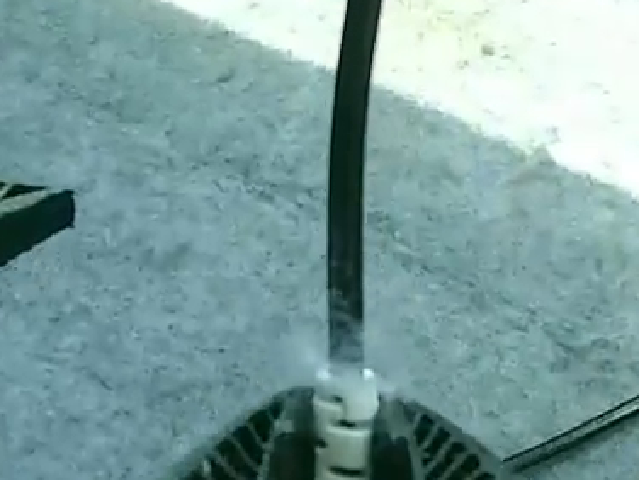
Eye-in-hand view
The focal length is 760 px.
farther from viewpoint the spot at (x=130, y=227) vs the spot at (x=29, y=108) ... spot at (x=29, y=108)
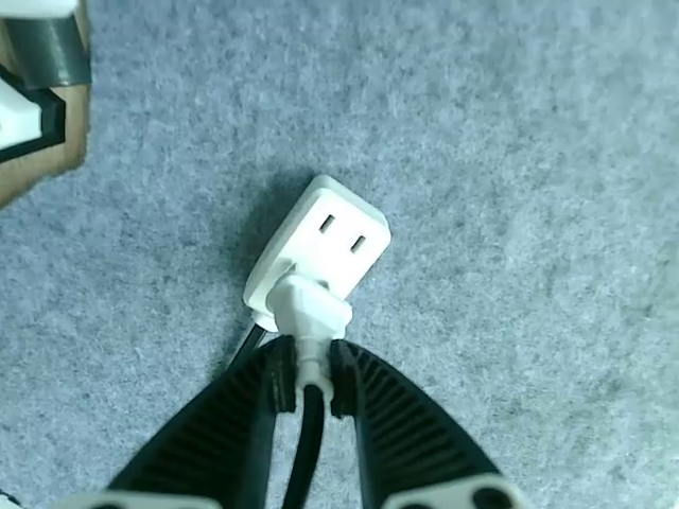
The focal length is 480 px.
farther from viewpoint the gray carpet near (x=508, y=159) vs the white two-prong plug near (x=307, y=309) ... gray carpet
